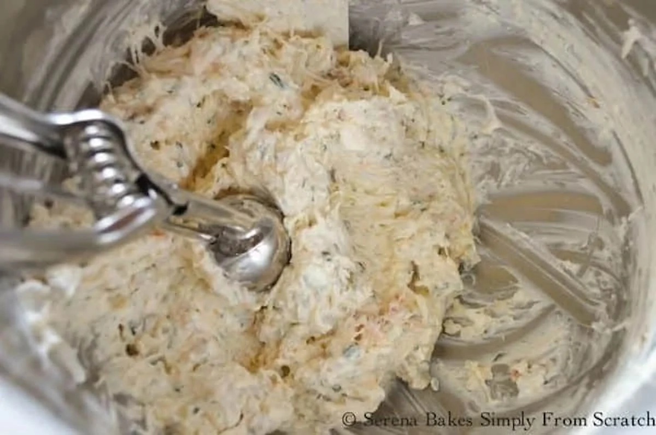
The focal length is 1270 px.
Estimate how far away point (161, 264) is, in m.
0.51
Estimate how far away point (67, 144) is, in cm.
40.0
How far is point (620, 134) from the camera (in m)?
0.52
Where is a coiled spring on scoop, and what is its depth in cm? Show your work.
Location: (101, 169)
Edge pixels: (84, 126), (118, 209)
Span in the image = √((118 - 84)² + (209 - 126)²) = 90 px
Real span ≈ 2.8 cm
Distance = focal length · real span / span in the image = 1270 · 2.8 / 90 = 39.5 cm
